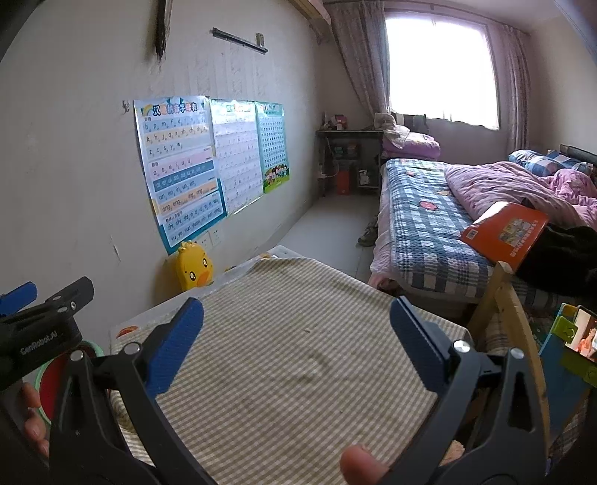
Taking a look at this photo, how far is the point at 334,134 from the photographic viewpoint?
2.323 meters

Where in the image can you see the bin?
[49, 384]

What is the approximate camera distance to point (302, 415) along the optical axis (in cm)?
24.0

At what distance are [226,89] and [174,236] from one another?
748 mm

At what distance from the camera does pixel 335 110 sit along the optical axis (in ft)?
7.782

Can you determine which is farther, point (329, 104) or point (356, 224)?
point (329, 104)

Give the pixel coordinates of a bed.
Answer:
(428, 223)

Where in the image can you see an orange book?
(503, 231)

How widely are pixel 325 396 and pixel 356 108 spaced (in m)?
2.690

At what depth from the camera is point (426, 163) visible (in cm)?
159.1

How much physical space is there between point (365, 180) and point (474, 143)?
146.0 centimetres

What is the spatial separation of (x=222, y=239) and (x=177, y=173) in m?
0.411

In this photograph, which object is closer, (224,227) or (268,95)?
(224,227)

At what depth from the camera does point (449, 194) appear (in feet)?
3.016

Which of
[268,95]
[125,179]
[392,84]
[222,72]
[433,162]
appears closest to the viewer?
[125,179]

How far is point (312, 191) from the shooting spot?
2245mm

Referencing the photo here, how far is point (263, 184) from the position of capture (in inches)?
55.37

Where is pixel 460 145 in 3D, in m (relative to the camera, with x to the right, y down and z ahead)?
(1.866, -1.015, 1.998)

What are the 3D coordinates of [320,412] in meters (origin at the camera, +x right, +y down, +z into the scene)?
(0.032, 0.244, 0.243)

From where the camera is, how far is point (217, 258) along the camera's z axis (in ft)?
3.470
